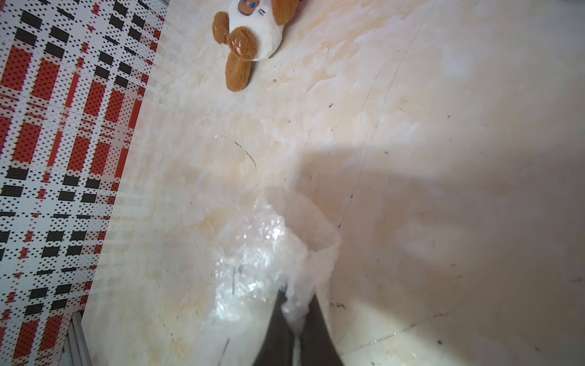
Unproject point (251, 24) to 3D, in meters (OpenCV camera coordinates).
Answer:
(-0.040, -0.137, 0.194)

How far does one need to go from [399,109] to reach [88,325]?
2.046ft

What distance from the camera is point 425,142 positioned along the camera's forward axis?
0.121 meters

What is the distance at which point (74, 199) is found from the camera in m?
0.445

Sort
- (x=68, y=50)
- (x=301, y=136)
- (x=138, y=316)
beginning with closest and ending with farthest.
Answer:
1. (x=301, y=136)
2. (x=138, y=316)
3. (x=68, y=50)

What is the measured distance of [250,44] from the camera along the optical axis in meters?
0.191

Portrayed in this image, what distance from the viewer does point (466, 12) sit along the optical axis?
0.398ft

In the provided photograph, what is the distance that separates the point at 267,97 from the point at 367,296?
18.4 cm

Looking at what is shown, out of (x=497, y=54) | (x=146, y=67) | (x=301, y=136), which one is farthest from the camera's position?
(x=146, y=67)

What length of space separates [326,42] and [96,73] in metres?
0.549

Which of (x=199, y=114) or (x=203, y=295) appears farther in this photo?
(x=199, y=114)

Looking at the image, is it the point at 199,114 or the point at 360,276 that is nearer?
the point at 360,276

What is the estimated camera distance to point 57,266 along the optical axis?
0.438m

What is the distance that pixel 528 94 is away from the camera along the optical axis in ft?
0.325

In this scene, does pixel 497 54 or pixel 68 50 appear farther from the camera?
pixel 68 50

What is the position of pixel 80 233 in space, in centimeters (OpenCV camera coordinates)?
(-48.1, 11.2, 46.1)

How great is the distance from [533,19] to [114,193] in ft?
2.268

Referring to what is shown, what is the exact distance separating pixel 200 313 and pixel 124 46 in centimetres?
59.0

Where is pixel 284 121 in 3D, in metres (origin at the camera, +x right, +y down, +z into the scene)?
(-0.008, -0.051, 0.191)

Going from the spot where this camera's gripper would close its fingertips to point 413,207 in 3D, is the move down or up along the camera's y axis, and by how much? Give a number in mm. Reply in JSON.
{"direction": "up", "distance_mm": 36}

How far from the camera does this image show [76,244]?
0.457m

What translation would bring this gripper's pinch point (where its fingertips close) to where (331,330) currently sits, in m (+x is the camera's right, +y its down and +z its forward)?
(0.023, 0.039, 0.037)

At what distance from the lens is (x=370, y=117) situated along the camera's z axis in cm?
14.3

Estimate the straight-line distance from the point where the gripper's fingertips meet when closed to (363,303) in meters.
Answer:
0.054

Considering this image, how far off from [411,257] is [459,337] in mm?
37

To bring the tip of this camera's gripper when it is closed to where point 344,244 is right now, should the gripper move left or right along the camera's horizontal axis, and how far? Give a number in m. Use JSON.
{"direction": "right", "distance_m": 0.034}

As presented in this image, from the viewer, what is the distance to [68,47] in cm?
41.4
